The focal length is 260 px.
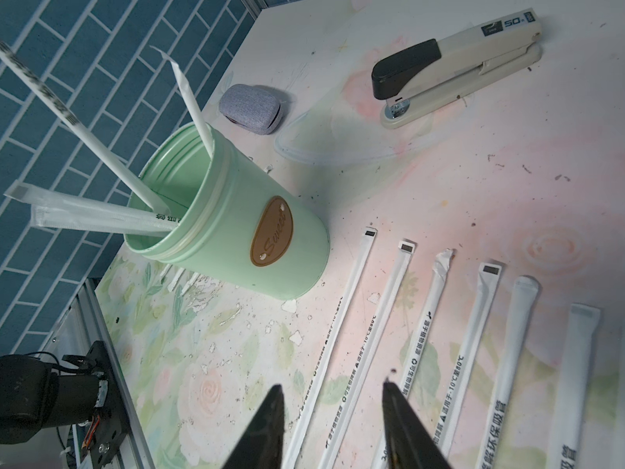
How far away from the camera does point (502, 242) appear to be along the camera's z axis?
0.21 metres

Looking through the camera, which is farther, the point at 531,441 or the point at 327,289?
the point at 327,289

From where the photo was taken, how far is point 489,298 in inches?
7.79

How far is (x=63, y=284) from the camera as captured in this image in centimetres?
61.3

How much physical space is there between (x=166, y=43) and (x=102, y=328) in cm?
55.9

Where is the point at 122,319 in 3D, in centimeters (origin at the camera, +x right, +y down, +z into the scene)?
(-34.1, 14.4, 49.0)

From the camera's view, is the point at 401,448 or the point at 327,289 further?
the point at 327,289

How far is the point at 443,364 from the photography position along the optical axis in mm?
200

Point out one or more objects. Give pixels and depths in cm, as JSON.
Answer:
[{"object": "laid-out straws", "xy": [517, 324], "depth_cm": 18.3}, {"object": "brown oval label", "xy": [271, 231], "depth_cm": 22.1}]

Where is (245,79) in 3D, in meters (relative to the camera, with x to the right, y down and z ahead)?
(-0.138, -0.298, 0.566)

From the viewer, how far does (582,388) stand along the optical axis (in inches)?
6.06

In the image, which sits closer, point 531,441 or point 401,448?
point 401,448

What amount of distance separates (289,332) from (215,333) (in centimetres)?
12.2

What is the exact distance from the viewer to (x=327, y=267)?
28.9 centimetres

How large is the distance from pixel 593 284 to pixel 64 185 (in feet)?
2.62

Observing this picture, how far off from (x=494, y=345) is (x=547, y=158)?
0.493ft

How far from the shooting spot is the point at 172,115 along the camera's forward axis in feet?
2.13

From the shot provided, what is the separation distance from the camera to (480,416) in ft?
0.58
